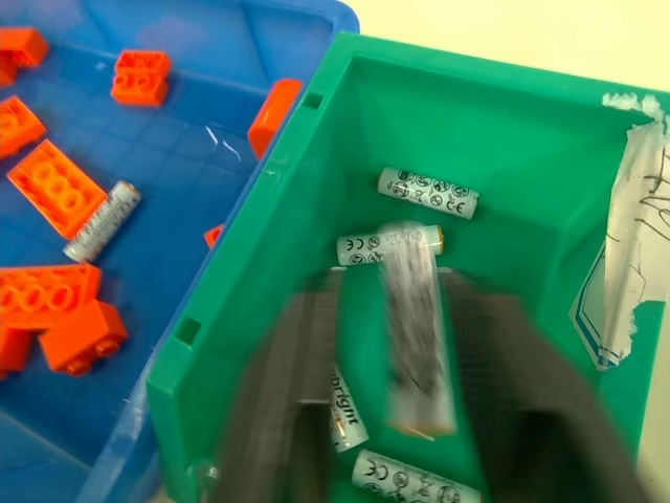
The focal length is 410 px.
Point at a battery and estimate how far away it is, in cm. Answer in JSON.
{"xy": [431, 193], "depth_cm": 20.1}
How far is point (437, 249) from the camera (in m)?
0.188
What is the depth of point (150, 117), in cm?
26.2
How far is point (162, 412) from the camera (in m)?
0.114
